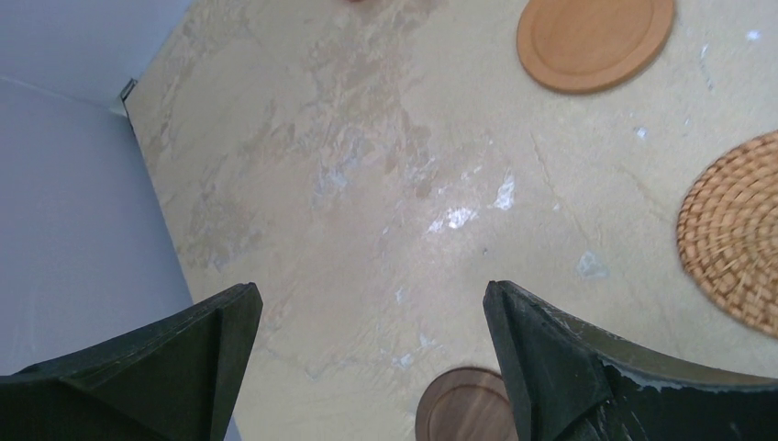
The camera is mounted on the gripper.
> Which side should I shove the woven disc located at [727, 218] from, left or right, so it slides out of the frame across the more distant side edge?
1. right
2. left
1
> In a horizontally flipped, selfie-style version of this photo, is the woven disc on the left or right?
1. left
2. right
1
